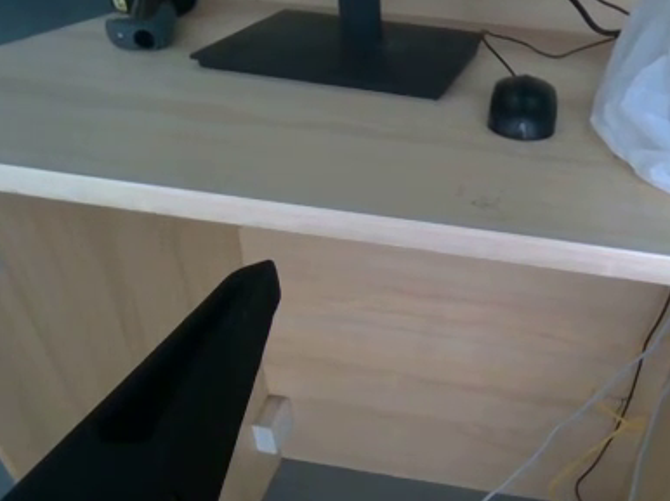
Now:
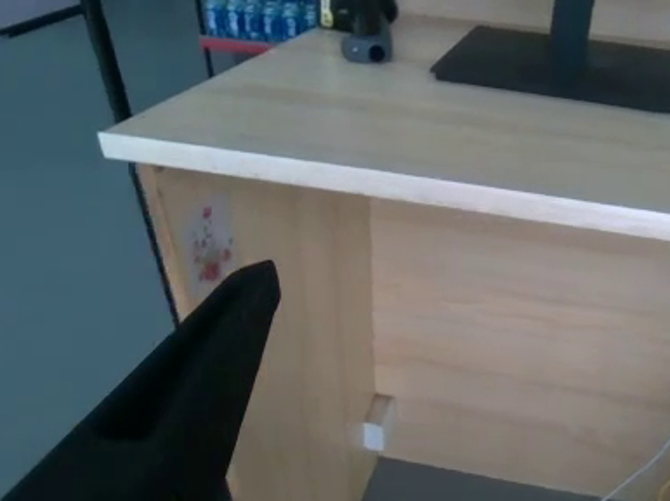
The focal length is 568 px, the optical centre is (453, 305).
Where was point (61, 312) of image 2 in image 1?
out of view
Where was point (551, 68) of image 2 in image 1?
[328, 54]
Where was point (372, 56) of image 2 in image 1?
[138, 42]
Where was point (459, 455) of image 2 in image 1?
[358, 453]
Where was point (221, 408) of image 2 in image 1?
on the gripper
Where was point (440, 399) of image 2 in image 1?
[330, 398]
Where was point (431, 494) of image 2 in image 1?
[330, 494]
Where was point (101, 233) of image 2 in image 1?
hidden
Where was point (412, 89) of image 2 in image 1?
[157, 78]
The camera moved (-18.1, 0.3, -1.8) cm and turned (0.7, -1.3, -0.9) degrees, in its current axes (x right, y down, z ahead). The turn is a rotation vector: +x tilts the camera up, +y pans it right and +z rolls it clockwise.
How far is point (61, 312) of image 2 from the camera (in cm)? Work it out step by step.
In image 1: out of view, so can't triangulate
Depth: about 151.7 cm
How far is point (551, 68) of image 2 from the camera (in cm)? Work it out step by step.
In image 1: (328, 54)
Lens distortion: small
Without the rotation = (328, 54) rotated by (-0.7, 1.3, 0.9) degrees = (346, 62)
Parallax in x = 346 - 551 = -205 px
Pixels from centre = 346 - 453 = -107 px
Depth = (focal length * move right - pixels from centre * move ahead) / parallax = (568 * (-18.1) - (-107) * (-1.8)) / (-205) = (-10280.8 - 192.6) / (-205) = -10473.4 / (-205) = 51.1 cm
